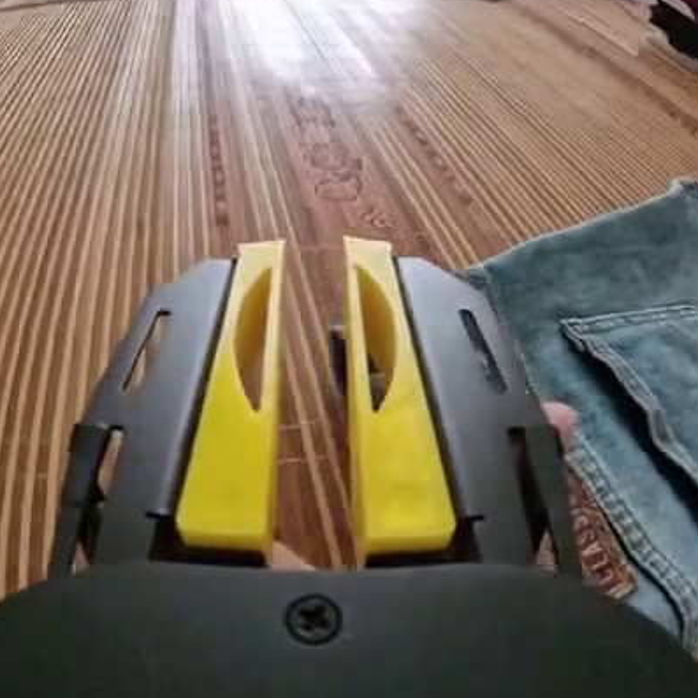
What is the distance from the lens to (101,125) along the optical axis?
489 mm

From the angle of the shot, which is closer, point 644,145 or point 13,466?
point 13,466

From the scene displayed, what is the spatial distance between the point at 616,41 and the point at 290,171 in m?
0.936

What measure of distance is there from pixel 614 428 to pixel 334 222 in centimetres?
27.4

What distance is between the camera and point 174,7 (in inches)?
30.66

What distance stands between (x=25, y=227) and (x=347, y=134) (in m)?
0.351

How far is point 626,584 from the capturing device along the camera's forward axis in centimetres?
24.5

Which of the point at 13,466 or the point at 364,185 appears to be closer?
the point at 13,466

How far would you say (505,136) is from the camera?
0.552 m

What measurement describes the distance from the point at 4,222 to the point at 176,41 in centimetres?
47.6

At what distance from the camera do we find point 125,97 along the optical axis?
0.534m

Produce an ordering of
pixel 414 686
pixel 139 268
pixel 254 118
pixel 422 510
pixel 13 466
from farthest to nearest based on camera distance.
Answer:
pixel 254 118 > pixel 139 268 > pixel 13 466 > pixel 422 510 > pixel 414 686

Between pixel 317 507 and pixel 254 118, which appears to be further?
pixel 254 118

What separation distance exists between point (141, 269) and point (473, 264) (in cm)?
27.0

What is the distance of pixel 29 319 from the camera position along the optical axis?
325 mm

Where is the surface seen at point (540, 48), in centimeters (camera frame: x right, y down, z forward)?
(38.0, -55.2, 79.6)

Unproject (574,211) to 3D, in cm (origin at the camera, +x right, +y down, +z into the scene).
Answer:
(23.2, -13.1, 46.8)

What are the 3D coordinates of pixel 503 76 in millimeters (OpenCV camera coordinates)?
(251, -413, 681)

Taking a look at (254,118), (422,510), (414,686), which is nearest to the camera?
(414,686)

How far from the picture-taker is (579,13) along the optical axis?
1010 millimetres

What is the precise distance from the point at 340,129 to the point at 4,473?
46.7cm

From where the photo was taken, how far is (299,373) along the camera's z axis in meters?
0.316

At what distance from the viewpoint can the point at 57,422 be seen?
285mm
